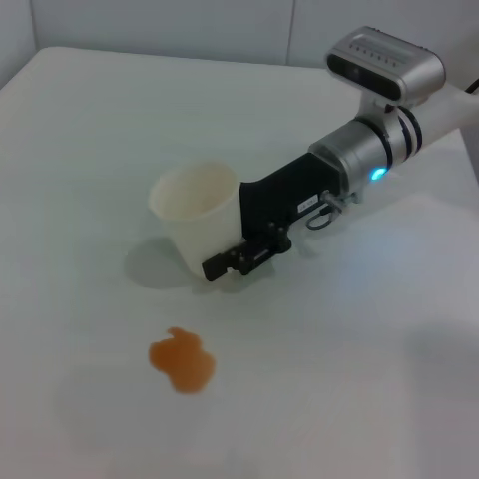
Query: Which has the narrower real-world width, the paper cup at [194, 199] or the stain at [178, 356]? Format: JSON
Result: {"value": "stain"}
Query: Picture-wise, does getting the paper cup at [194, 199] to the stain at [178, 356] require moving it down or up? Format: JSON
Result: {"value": "down"}
